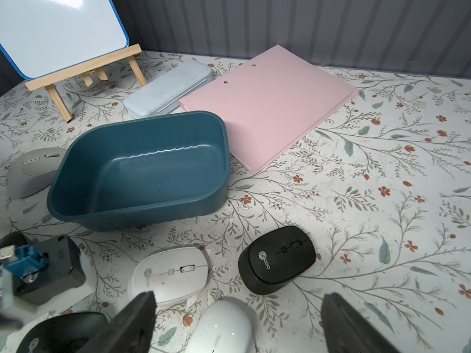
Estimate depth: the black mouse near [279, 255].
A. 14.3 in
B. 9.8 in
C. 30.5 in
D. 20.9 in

B.

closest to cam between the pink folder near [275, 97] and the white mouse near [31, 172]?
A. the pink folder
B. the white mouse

B.

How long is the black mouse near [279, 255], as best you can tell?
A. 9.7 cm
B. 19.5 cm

A.

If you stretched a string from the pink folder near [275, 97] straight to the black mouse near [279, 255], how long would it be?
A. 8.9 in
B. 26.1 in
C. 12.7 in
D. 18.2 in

C.

